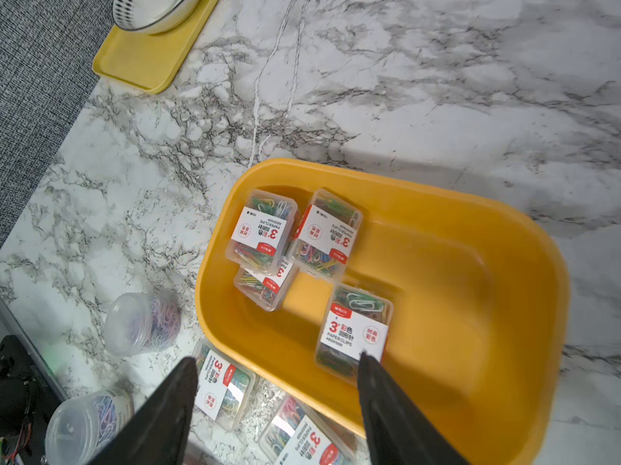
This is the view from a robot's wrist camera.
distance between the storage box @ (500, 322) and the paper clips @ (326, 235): 14 cm
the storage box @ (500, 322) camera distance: 22 cm
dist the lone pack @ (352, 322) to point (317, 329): 5 cm
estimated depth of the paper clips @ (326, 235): 24 cm
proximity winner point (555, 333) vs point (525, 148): point (555, 333)
